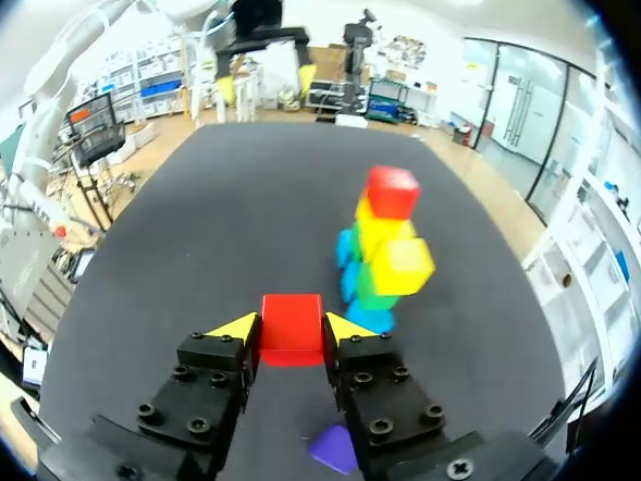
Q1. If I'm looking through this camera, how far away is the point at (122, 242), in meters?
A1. The camera sees the point at (122, 242) at a depth of 0.229 meters.

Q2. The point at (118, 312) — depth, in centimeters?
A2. Measured from the camera, the point at (118, 312) is 16.4 centimeters away.

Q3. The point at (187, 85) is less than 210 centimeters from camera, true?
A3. No

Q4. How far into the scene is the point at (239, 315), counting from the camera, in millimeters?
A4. Seen from the camera, the point at (239, 315) lies at a depth of 196 millimeters.

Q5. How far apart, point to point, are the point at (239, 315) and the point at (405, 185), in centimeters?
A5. In the real scene, the point at (239, 315) and the point at (405, 185) are separated by 17.8 centimeters, point to point.

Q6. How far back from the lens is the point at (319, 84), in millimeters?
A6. From where the picture was taken, the point at (319, 84) is about 2919 millimeters away.

